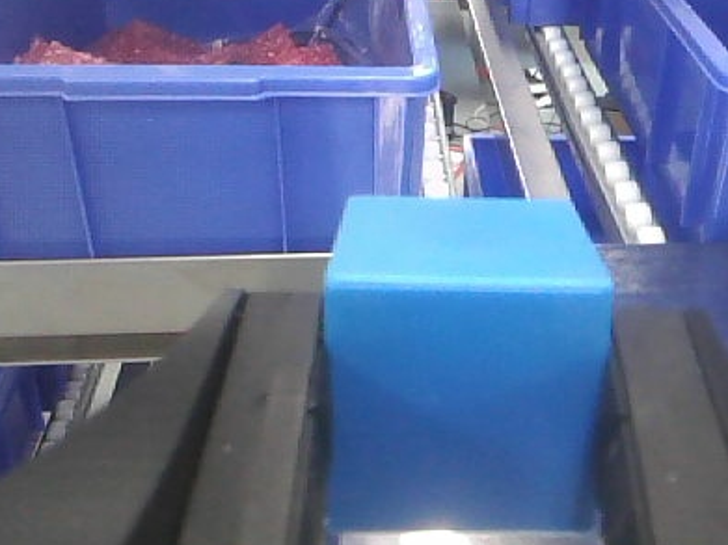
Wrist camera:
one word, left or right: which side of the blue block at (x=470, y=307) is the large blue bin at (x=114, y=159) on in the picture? left
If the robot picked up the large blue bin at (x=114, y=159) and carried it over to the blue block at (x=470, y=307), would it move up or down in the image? down
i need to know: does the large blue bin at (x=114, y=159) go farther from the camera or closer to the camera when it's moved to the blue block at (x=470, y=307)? closer
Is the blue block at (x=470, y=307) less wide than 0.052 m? yep
